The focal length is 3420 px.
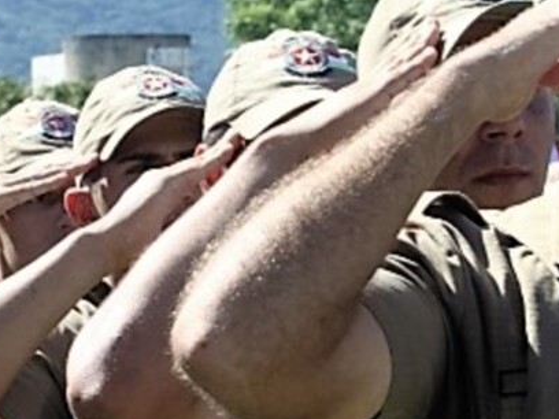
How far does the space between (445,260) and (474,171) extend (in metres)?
1.55

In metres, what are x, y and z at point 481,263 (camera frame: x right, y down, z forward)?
(0.25, 0.07, 4.33)

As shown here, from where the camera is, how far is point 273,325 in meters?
3.80

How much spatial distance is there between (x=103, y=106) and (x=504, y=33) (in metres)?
2.79

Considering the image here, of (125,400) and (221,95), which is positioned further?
(221,95)

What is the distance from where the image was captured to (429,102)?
394cm

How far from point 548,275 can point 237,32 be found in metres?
71.4

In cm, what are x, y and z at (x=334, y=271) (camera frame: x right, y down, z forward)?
(6, 7, 380)

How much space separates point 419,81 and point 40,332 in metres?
1.88

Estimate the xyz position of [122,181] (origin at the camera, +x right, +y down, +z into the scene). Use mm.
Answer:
(-307, -55, 6693)

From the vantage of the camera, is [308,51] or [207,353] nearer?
[207,353]

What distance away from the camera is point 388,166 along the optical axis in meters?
3.84

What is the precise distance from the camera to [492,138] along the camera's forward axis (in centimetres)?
579

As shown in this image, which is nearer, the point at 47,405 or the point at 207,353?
the point at 207,353

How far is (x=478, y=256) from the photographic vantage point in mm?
4333

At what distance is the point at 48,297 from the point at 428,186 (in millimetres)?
2055

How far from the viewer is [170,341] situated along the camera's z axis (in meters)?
3.98

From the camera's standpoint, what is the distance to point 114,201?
6.67 metres

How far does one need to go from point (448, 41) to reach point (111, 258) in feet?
2.37

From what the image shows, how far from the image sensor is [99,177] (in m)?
6.72

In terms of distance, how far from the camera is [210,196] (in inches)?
160
